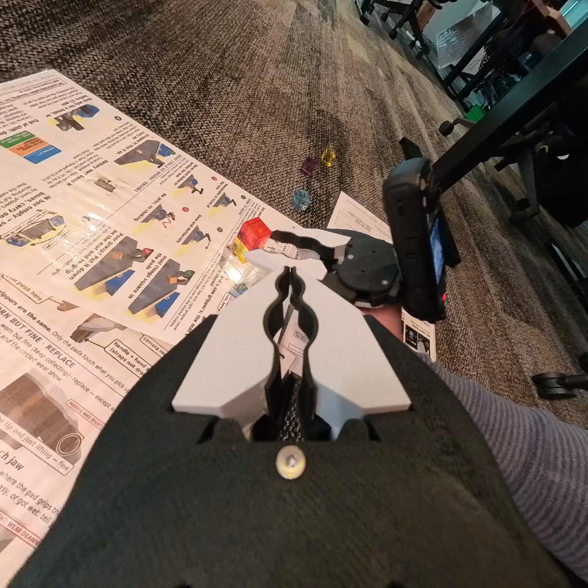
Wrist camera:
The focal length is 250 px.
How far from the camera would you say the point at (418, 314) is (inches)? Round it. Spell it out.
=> Eight inches.
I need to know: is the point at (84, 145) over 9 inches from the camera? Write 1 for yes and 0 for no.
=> 1
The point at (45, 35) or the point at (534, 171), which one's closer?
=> The point at (45, 35).
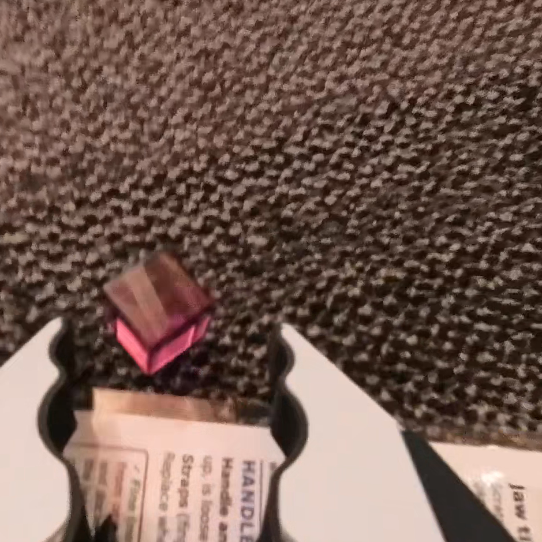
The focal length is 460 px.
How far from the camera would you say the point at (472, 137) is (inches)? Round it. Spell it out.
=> Nine inches.
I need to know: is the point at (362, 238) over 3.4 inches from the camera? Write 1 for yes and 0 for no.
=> 1
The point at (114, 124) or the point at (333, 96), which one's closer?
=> The point at (114, 124).
